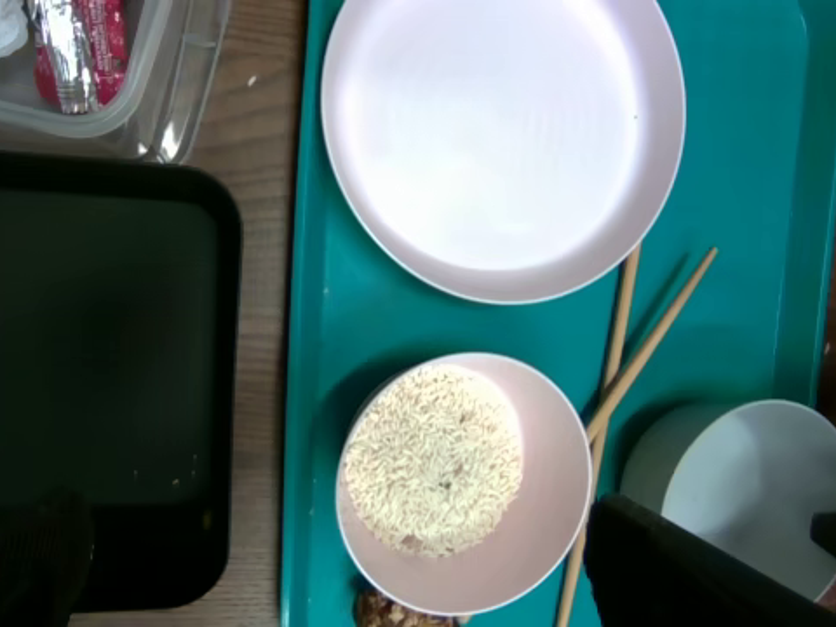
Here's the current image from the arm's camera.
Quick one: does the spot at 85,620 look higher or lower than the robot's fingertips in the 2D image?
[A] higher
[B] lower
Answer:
B
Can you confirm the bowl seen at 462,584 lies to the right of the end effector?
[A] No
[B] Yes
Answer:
B
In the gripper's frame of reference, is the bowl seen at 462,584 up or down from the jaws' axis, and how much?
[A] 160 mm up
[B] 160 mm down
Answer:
B
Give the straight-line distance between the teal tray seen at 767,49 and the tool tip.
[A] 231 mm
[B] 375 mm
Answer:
B
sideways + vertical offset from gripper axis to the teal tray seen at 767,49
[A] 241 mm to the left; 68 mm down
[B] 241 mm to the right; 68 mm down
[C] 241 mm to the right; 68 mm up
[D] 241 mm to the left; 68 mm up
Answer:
C
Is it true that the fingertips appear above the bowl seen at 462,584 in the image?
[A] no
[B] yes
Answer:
B
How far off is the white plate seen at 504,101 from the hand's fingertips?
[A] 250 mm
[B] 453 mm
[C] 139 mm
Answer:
A
